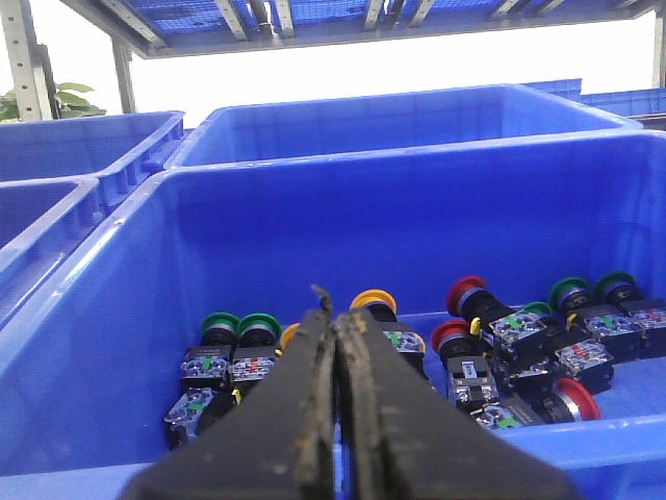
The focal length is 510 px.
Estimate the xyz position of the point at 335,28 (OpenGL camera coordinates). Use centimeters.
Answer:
(0.6, 76.1, -197.0)

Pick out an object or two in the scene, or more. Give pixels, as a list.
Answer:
- yellow button [373,302]

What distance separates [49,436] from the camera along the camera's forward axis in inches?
8.46

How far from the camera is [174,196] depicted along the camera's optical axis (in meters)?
0.414

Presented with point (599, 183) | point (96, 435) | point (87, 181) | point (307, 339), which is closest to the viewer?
point (307, 339)

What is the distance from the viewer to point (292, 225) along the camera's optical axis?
0.438 m

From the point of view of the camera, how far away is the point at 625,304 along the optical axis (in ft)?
1.391

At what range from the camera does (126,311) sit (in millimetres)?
308

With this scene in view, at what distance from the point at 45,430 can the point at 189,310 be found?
8.63 inches

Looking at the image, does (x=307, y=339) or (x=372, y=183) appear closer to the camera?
(x=307, y=339)

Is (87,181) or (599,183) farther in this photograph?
(599,183)

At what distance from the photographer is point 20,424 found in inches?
7.76

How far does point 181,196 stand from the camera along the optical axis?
0.419m

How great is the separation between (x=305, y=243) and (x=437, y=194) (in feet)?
0.397

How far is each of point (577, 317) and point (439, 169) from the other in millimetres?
165

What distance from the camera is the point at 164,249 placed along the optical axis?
15.34 inches

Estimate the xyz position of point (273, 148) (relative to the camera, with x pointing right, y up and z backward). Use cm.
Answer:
(-8.9, 11.4, -74.2)

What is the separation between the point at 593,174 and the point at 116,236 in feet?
1.235
